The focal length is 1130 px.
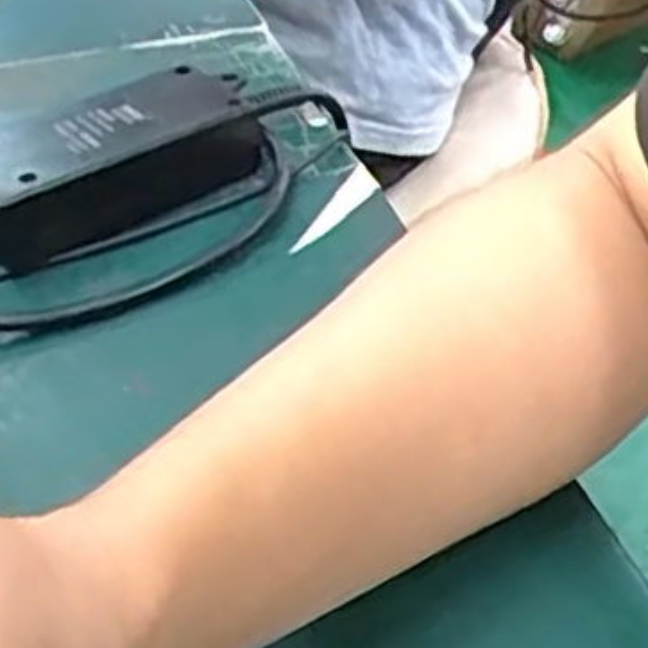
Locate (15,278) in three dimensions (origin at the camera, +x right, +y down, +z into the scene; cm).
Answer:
(-11.4, -1.7, 43.0)

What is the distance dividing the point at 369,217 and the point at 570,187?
0.430ft

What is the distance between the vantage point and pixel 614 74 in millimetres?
2077

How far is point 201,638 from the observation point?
23.0cm

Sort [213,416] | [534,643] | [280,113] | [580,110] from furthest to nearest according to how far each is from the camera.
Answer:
[580,110], [280,113], [534,643], [213,416]

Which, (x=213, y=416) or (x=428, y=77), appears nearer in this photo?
(x=213, y=416)

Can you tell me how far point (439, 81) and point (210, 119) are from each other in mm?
495

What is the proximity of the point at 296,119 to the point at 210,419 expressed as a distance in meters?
0.274

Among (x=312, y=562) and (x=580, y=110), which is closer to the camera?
(x=312, y=562)

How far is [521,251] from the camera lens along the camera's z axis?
323 millimetres

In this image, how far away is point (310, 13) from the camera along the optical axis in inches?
33.48

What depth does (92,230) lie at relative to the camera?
1.468 ft

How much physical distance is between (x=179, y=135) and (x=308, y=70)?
418mm

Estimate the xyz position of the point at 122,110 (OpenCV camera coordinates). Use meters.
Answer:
(-0.079, -0.084, 0.459)

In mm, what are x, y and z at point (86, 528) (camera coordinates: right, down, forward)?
(-45, 39, 216)

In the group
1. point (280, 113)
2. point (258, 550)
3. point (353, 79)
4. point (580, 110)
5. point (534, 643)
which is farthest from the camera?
point (580, 110)

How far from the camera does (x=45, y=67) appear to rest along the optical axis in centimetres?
56.2

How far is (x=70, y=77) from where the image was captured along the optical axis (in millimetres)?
560

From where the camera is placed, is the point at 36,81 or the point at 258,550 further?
the point at 36,81

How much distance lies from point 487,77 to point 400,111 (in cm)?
16.5

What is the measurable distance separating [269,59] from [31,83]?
11.3 centimetres

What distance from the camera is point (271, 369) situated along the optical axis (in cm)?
28.4

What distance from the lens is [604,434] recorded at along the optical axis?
329 millimetres
